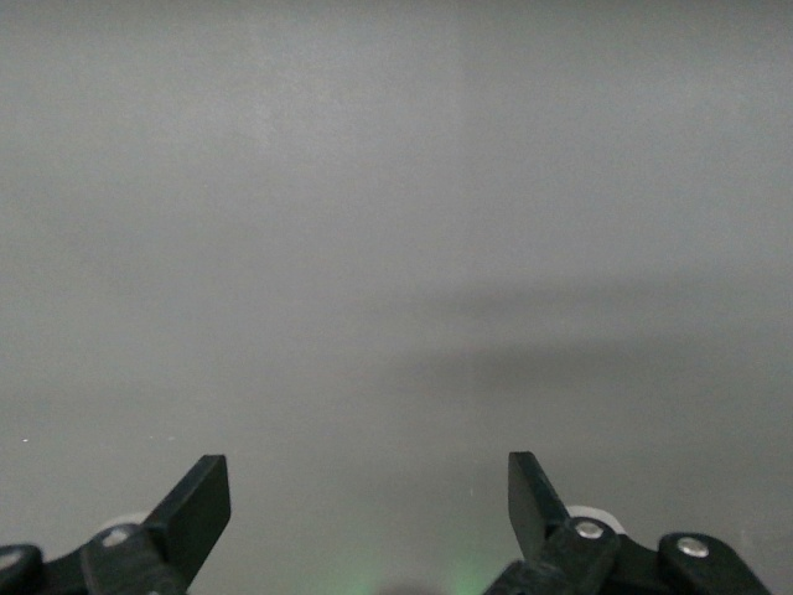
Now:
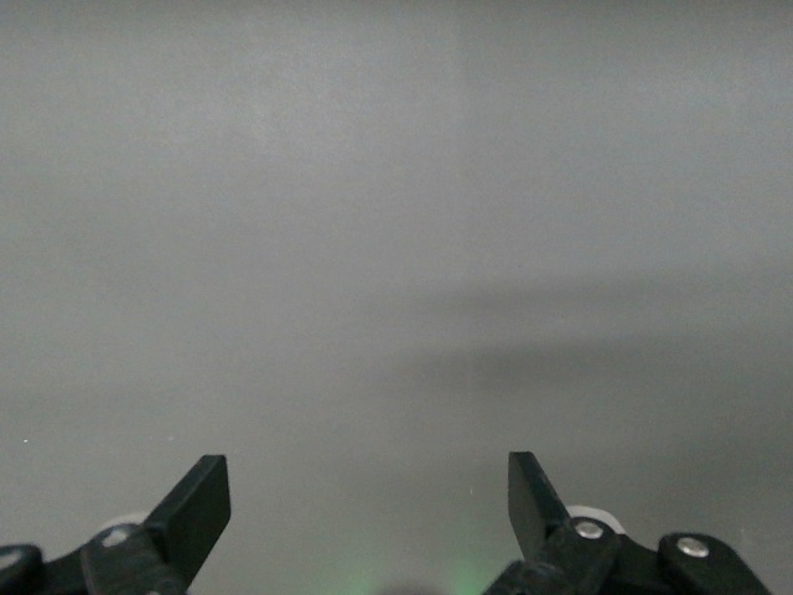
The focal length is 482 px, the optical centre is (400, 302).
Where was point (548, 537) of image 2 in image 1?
on the gripper
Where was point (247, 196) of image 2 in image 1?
[248, 196]
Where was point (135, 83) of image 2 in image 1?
[137, 84]
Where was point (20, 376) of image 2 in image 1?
[20, 376]
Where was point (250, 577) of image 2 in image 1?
[250, 577]
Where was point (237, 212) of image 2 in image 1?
[238, 212]
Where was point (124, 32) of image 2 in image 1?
[126, 33]
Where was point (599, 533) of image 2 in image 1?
on the gripper
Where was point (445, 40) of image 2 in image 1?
[446, 41]
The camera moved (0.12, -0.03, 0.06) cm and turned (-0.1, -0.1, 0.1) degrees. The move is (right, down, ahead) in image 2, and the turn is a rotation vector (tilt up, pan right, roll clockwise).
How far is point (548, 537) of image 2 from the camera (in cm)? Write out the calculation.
In image 1: it moves with the camera, so can't triangulate
Depth ≈ 11.3 cm
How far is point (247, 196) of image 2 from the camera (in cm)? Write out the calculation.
In image 1: (248, 196)
Lens distortion: small
Without the rotation = (248, 196) rotated by (0.1, 0.1, -0.1) degrees = (249, 195)
Shift in x = 249 - 247 = 2 px, too small to triangulate
Depth ≈ 53.4 cm
